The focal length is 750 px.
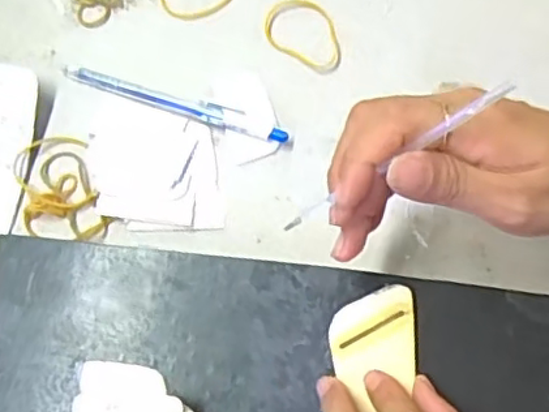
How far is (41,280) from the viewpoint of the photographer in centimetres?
38.4

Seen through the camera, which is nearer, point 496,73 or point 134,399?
point 134,399

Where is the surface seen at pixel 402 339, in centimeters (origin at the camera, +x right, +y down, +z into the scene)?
(6.2, 6.5, 35.7)

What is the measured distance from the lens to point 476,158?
11.31 inches

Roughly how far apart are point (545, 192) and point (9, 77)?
0.969 ft

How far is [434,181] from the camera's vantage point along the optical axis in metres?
0.29

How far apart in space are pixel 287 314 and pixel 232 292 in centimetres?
3.0

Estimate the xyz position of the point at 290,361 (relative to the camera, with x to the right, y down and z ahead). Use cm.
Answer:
(0.8, 7.6, 36.4)

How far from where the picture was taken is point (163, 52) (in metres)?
0.43

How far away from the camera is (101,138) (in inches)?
16.71

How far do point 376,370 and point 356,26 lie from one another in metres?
0.20

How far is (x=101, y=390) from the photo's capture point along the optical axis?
0.35m

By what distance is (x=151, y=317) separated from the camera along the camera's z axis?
0.37 m

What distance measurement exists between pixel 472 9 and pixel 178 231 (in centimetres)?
21.3

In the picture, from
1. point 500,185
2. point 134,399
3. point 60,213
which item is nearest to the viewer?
point 500,185

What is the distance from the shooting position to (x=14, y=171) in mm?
417

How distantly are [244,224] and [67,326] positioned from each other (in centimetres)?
10.6

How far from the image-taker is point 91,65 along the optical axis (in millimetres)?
435

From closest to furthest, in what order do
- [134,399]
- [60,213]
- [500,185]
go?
1. [500,185]
2. [134,399]
3. [60,213]

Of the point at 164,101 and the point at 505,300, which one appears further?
the point at 164,101

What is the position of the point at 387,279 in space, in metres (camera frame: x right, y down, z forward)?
(0.057, 0.037, 0.372)

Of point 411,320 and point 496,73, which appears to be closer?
point 411,320

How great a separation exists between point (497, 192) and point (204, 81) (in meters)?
0.20
